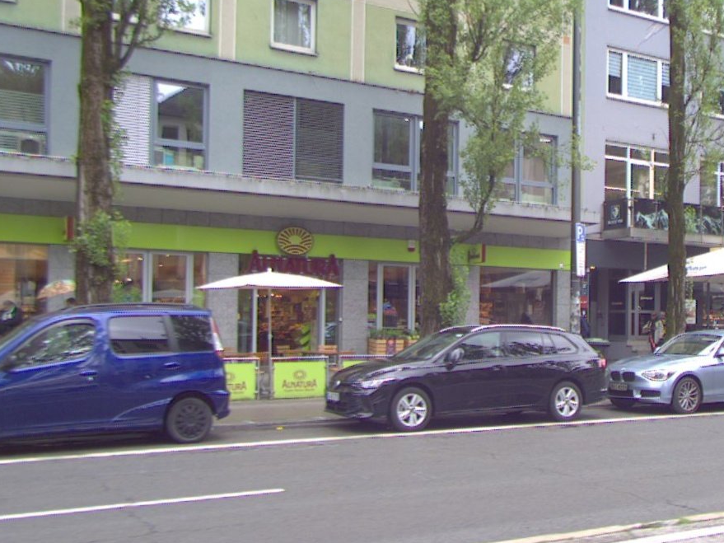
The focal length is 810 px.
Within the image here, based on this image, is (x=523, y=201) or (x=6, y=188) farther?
(x=523, y=201)

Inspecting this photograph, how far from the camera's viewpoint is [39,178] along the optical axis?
19.0 metres

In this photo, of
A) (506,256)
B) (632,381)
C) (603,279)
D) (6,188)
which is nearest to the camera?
(632,381)

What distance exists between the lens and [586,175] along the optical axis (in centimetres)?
2633

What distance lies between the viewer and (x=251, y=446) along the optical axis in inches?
378

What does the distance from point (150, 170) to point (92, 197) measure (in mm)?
4270

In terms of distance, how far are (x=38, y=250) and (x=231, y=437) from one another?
12.1 m

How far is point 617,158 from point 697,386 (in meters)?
18.7

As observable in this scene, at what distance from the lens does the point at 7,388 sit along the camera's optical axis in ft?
31.5

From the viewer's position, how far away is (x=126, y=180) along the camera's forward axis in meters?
19.3

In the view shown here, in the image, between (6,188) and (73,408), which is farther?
(6,188)

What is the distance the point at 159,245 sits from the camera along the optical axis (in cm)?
2118

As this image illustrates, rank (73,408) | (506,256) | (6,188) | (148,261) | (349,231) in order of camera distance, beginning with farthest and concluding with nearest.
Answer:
(506,256)
(349,231)
(148,261)
(6,188)
(73,408)

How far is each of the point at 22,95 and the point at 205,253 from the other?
5.32 m

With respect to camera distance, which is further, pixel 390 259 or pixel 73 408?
pixel 390 259

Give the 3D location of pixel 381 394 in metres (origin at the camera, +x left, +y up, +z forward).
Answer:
(-0.30, -1.63, 11.21)

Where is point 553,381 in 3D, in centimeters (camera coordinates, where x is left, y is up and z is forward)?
(-298, -164, 1232)

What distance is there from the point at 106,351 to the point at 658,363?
28.5 feet

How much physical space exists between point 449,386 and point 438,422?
53cm

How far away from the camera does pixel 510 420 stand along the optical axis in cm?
1171

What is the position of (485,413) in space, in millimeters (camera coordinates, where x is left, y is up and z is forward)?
(-1993, -2185, 12827)

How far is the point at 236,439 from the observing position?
10143mm

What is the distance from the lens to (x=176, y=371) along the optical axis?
1042cm
